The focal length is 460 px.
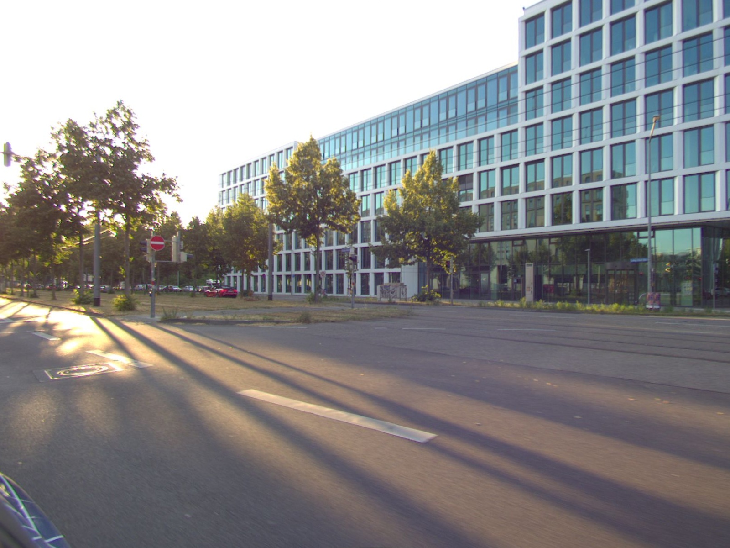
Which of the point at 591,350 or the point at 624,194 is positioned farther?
the point at 624,194

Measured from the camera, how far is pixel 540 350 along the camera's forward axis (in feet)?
28.9

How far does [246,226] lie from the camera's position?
119 feet

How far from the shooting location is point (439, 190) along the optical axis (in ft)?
115

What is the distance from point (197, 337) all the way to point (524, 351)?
8.27 metres

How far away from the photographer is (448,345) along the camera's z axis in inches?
390

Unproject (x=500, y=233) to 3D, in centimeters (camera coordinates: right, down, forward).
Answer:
(1369, -397, 4556)

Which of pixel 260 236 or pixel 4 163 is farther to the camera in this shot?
pixel 260 236

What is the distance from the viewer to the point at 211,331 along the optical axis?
13892 mm

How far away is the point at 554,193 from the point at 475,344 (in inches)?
1417

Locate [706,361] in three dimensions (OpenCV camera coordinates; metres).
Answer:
(5.64, 1.40, 7.35)

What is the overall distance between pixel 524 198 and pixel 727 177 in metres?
15.8

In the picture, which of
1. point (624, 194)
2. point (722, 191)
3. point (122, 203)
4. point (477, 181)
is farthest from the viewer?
point (477, 181)

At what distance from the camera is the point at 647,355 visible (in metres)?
8.09

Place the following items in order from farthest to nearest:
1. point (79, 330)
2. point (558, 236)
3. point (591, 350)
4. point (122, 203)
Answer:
1. point (558, 236)
2. point (122, 203)
3. point (79, 330)
4. point (591, 350)

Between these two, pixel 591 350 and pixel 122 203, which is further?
pixel 122 203

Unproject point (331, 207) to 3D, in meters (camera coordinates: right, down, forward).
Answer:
(-2.15, -4.23, 29.77)

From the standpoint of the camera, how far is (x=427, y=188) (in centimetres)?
3472

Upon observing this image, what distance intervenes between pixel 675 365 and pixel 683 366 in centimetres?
11

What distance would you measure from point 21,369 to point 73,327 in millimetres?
9085

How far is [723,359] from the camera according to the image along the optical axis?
25.1ft

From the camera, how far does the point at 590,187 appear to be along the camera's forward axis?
39046mm

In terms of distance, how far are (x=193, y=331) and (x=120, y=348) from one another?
314 centimetres
